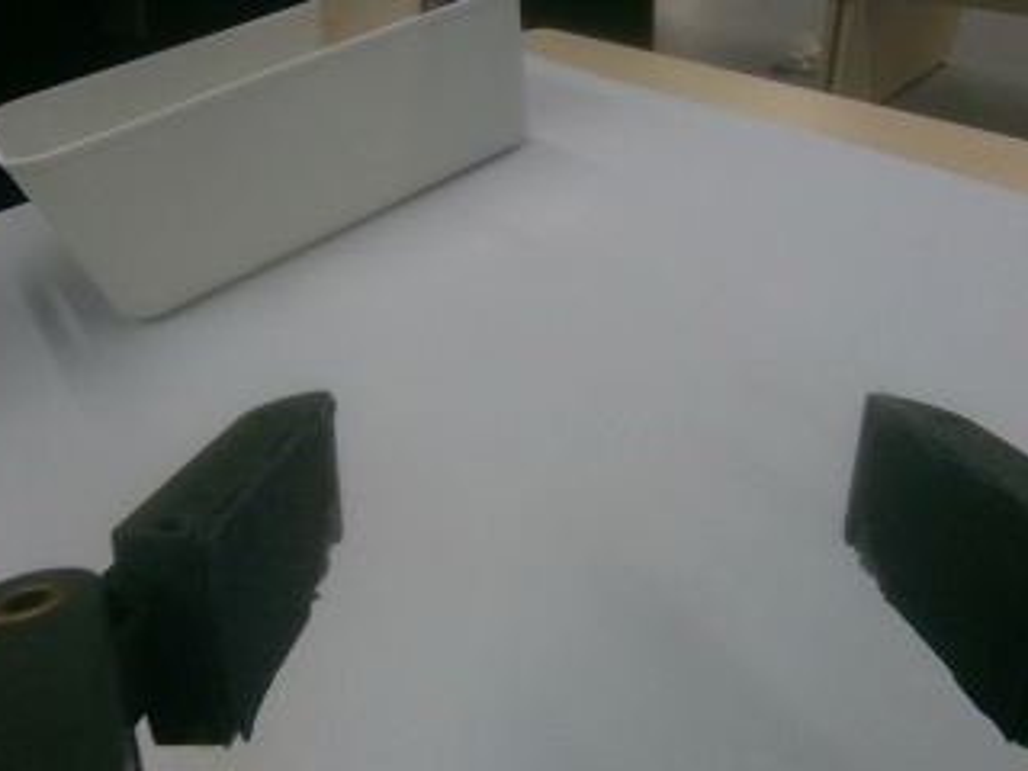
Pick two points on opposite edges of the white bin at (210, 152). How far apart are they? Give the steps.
Physical size ≈ 25.8 cm
Opposite edges: (49, 220), (521, 62)
Size in the image = √((521 - 49)² + (220 - 62)²) = 498 px
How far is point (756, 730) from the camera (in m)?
0.182
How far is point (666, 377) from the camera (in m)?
0.280
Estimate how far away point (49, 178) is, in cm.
29.8
